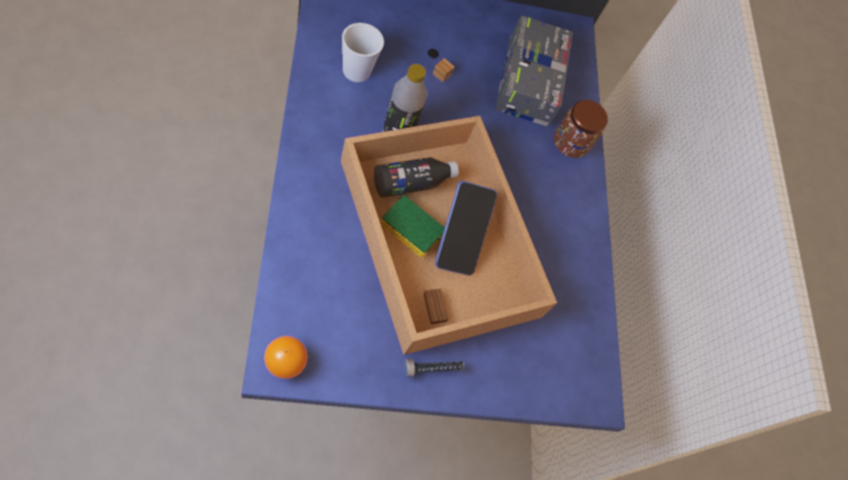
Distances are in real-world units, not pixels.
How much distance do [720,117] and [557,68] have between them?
321mm

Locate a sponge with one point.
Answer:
(412, 226)

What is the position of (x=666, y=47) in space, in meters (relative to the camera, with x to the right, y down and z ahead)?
(0.539, -0.428, 1.635)

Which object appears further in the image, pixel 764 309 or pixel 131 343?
pixel 131 343

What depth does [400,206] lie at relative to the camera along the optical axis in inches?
51.15

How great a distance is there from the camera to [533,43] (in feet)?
4.83

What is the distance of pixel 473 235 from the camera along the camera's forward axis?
1.28m

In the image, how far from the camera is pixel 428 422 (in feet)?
6.97

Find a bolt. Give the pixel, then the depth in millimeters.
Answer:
(430, 366), 1194 millimeters

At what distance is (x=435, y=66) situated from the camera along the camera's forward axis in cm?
145.7

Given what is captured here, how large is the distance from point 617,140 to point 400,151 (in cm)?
70.7

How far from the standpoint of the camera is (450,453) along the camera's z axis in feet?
6.89

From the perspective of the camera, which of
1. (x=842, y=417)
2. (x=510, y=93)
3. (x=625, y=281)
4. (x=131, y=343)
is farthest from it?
(x=842, y=417)

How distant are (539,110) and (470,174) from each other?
7.77 inches

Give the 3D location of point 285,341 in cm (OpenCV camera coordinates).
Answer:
(-21.2, 15.6, 112.7)

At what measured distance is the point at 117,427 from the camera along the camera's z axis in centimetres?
194.7

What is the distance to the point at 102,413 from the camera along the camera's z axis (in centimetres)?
195.4

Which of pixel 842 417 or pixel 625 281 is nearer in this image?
pixel 625 281

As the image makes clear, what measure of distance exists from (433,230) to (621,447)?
697 millimetres
